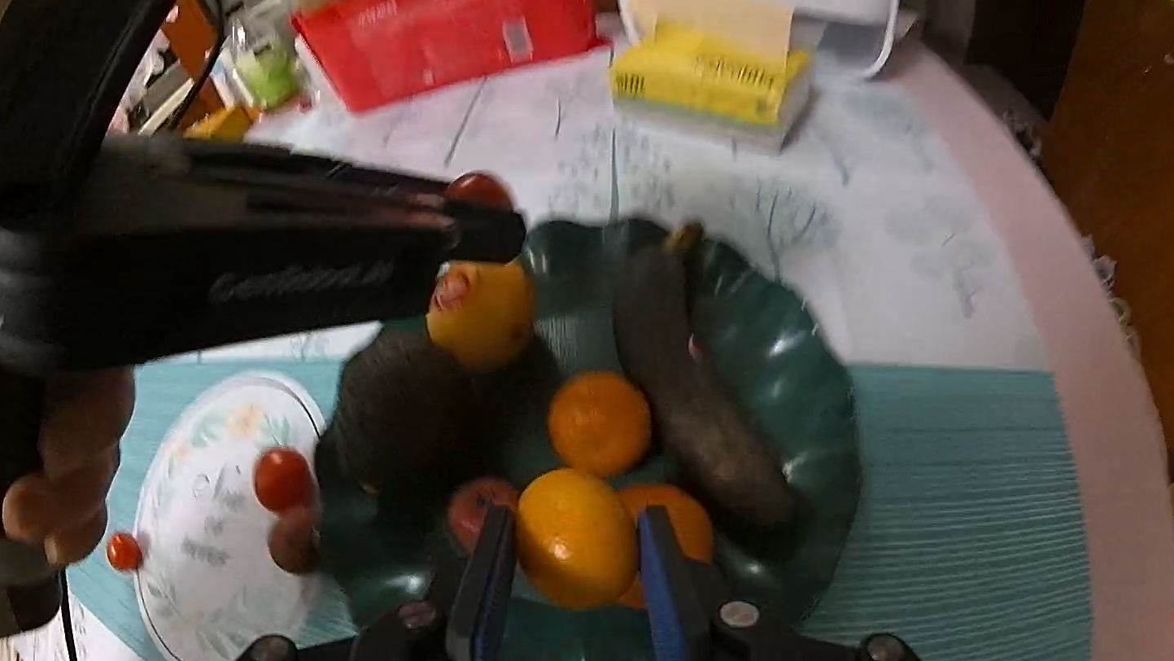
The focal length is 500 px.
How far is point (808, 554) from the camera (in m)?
0.161
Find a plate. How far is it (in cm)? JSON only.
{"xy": [209, 584], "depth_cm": 21.9}
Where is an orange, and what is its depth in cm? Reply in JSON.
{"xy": [575, 544], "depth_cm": 10.4}
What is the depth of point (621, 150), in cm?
32.8
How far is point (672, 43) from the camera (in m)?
0.287
